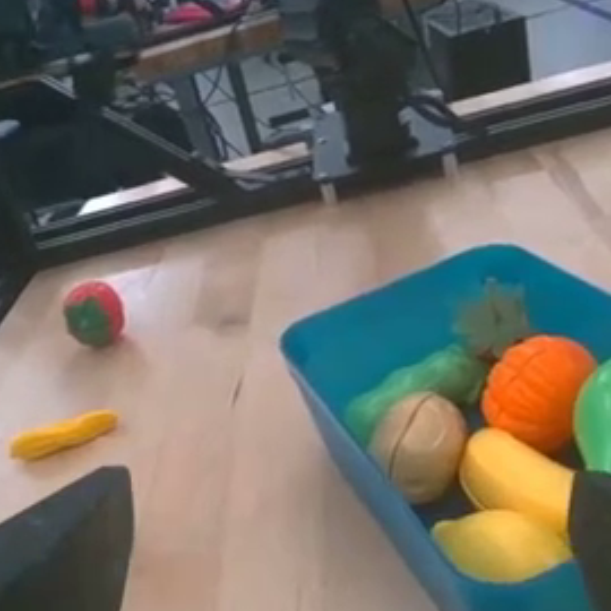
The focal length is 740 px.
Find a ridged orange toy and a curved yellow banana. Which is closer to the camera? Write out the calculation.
Ridged orange toy: pixel (544, 369), depth ≈ 30.8 cm
Curved yellow banana: pixel (64, 435), depth ≈ 44.5 cm
Depths: 30.8 < 44.5
Closer to the camera: ridged orange toy
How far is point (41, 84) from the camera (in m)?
0.479
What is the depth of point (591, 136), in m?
0.646
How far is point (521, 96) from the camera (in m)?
0.744
